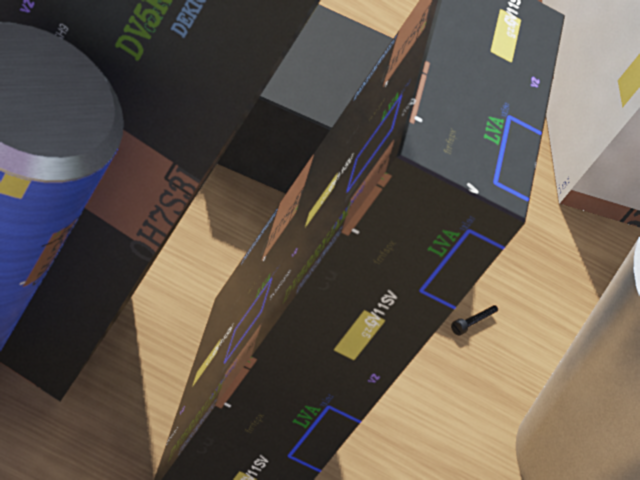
Report the depth value at the surface at (x=469, y=255).
Around 21.6 in

what depth is the bolt seen at (x=463, y=324) at
Around 29.4 in

How far from the surface at (x=614, y=325) is the bolt seen at (x=463, y=324)?
Around 3.6 in

